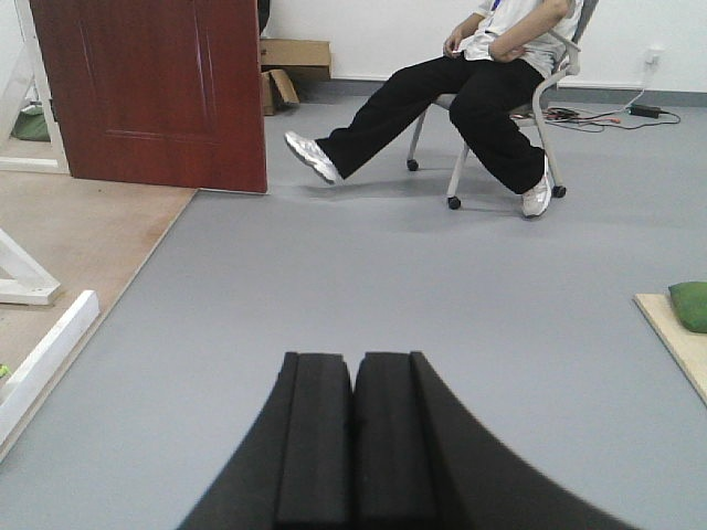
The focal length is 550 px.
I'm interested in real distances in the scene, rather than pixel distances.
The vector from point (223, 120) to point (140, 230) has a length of 0.54 metres.
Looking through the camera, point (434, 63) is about 2.19 metres away.
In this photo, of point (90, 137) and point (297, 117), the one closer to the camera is point (90, 137).
